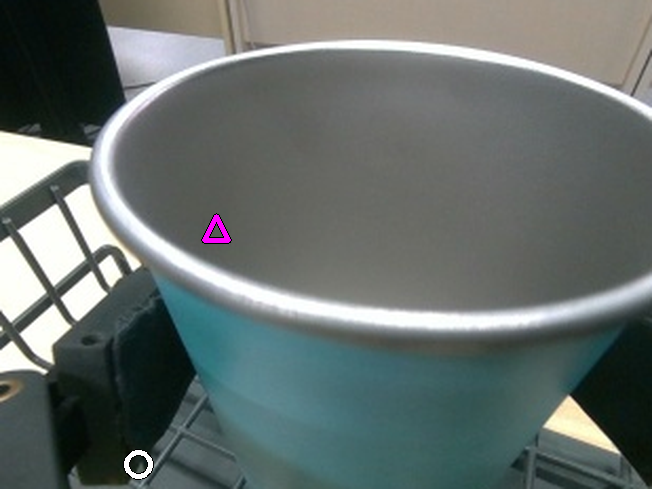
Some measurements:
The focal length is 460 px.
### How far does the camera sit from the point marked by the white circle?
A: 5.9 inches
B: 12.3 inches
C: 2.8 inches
C

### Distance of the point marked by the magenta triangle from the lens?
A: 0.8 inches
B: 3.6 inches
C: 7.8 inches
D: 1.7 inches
B

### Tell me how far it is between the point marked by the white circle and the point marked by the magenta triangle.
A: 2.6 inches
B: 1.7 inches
B

